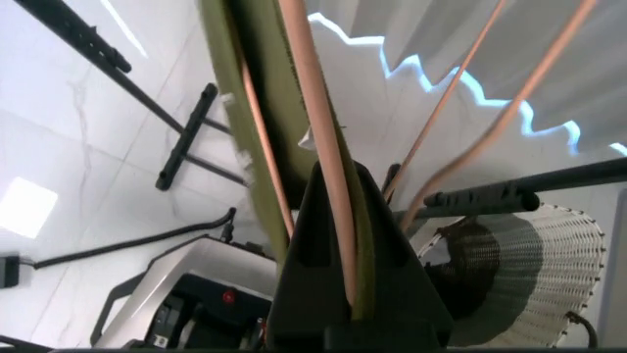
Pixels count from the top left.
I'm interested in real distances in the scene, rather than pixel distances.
Going straight from the spot at pixel (566, 63) to the spot at pixel (423, 81) covers 42 cm.
From where the picture was taken, the spot at pixel (360, 32) is about 115 cm away.
In the comparison between the spot at pixel (504, 22) and the spot at pixel (144, 175), the closer to the camera is the spot at pixel (504, 22).
Weighing the spot at pixel (566, 63) against the spot at pixel (423, 81) for camera distance, the nearer is the spot at pixel (566, 63).
Measured from the camera, the spot at pixel (109, 259) is 104 cm away.
The range from the camera to the spot at pixel (180, 97) is 113 cm.
